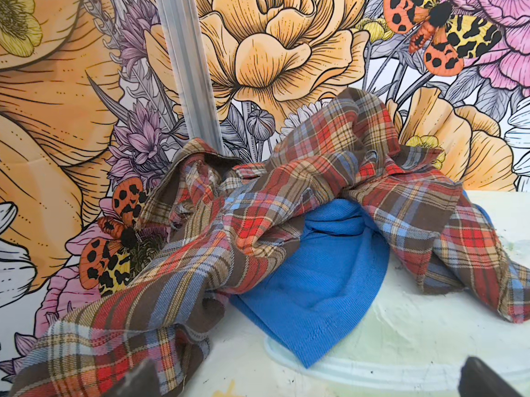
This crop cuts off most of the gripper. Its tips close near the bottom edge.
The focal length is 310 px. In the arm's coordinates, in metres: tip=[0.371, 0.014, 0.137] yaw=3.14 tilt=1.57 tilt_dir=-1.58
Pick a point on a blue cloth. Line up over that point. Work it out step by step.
Blue cloth: at (310, 301)
Spot straight below the gripper: below the picture
Offset right in the picture ≈ -0.004 m
Offset up in the picture ≈ 0.146 m
Picture right, in the arm's axes = (cos(yaw), sin(yaw)) = (cos(3.14), sin(3.14)) = (-1.000, 0.002)
Picture up, in the arm's axes = (-sin(yaw), cos(yaw)) = (-0.002, -1.000)
Move = offset right × picture right + offset up × picture up = -0.004 × (-1.000, 0.002) + 0.146 × (-0.002, -1.000) = (0.004, -0.146) m
Target = tip + move = (0.371, 0.014) + (0.004, -0.146) = (0.375, -0.132) m
Distance to move = √(0.004² + (-0.146)²) = 0.146 m
Lined up already (within 0.02 m)? 0.146 ≥ 0.02, so no
